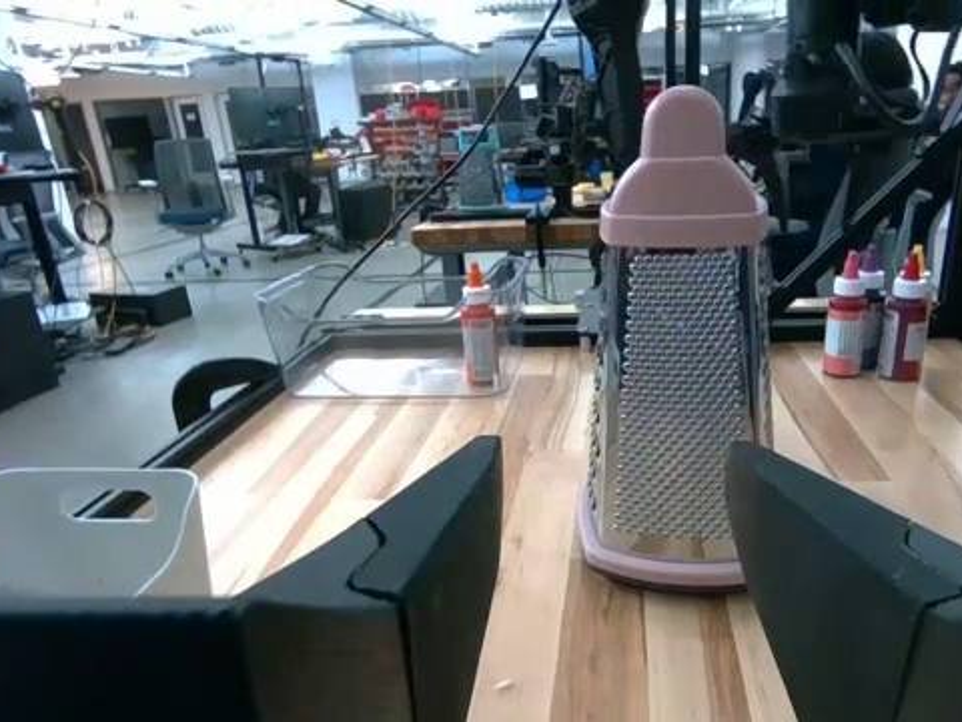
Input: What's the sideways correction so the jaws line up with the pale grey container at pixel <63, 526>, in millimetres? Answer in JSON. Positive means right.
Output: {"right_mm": -295}
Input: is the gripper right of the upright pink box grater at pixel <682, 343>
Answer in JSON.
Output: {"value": false}
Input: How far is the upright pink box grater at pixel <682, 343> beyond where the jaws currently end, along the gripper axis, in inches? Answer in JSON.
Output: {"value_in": 8.2}
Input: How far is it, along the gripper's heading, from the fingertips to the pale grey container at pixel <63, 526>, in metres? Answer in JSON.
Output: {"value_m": 0.216}
